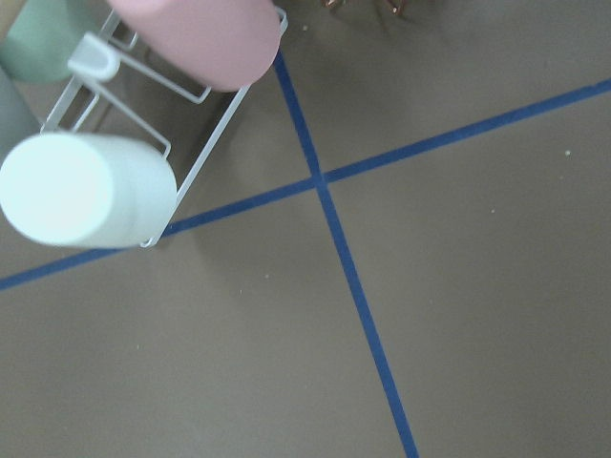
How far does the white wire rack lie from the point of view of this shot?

The camera is 218 mm from the white wire rack.

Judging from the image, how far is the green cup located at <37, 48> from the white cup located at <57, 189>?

Estimated: 116 mm.

